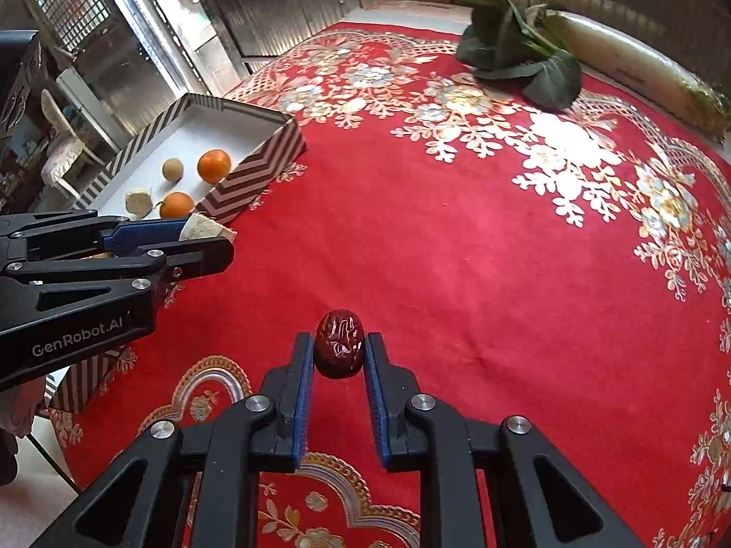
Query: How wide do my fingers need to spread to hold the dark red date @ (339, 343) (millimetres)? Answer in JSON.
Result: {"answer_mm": 19}
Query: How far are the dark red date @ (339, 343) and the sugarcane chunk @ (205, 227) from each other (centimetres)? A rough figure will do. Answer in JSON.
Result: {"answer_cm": 9}
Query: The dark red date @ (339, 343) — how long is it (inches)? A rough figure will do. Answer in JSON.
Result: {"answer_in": 1}
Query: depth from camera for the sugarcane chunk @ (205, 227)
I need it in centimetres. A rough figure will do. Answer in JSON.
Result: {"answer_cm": 15}
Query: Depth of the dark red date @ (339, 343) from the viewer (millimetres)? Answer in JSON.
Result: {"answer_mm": 115}
